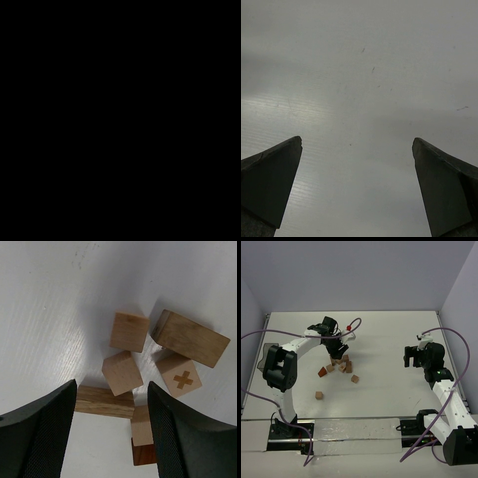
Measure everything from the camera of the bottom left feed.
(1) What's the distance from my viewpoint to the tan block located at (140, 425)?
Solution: 19.6 cm
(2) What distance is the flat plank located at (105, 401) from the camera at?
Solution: 19.0 cm
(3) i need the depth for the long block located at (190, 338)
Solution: 16.8 cm
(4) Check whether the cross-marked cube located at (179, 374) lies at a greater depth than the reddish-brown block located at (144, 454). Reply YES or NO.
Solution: NO
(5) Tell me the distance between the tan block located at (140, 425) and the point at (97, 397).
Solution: 5.2 cm
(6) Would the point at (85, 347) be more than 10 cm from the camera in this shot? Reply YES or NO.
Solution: YES
